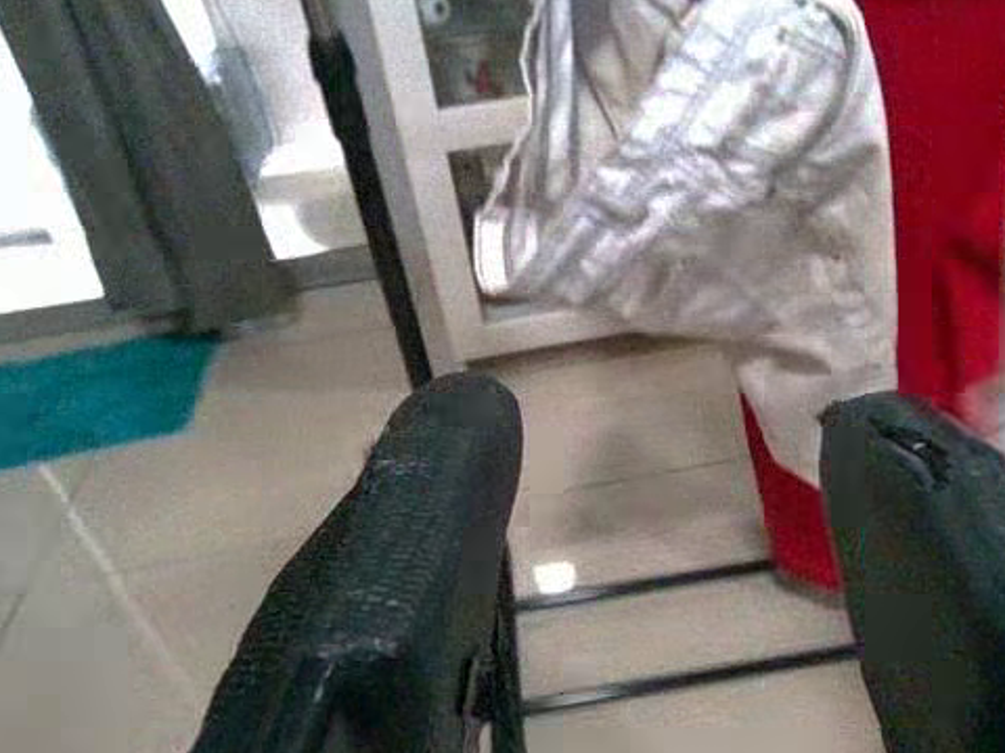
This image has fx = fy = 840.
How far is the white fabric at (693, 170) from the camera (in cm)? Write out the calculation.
Actual size ~ 22.6 cm
Endpoints: (503, 170), (888, 170)
Size in the image = 888 - 503 = 385 px
Distance from the camera = focal length * actual size / size in the image = 840 * 22.6 / 385 = 49.3 cm
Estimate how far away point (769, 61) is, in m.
0.439
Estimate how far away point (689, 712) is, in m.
0.850
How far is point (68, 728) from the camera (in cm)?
87.4
